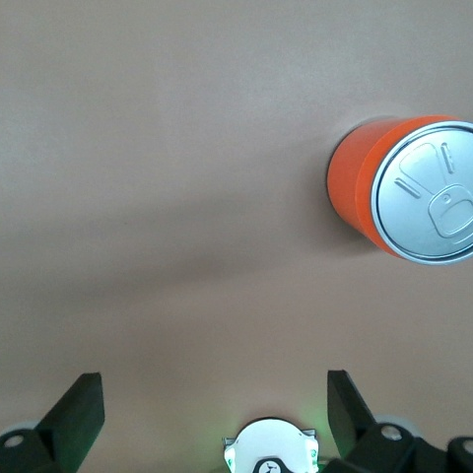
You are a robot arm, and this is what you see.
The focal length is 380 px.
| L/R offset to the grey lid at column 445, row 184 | right: 0.242 meters |
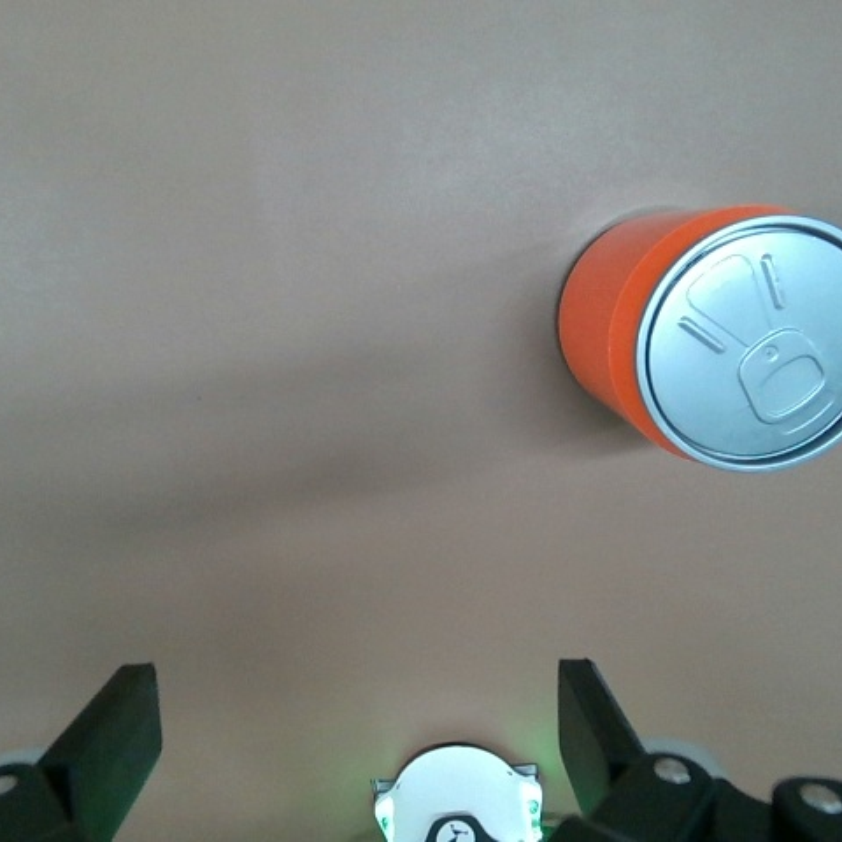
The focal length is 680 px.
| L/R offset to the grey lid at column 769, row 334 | right: 0.243 meters |
